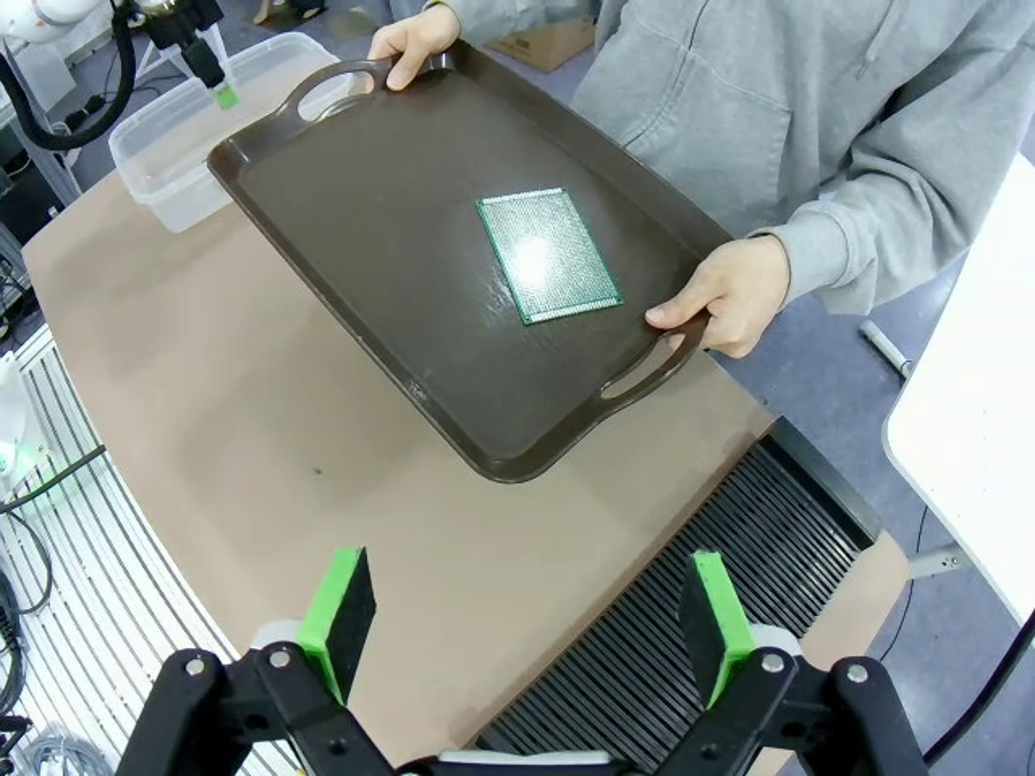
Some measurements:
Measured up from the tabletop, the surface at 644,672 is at 1.8 cm.
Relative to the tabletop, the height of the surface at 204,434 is 0.0 cm.
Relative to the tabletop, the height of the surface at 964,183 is 30.7 cm.
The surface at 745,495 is 2.1 cm above the tabletop.
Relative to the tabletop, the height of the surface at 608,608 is 1.7 cm.
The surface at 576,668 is 1.9 cm above the tabletop.
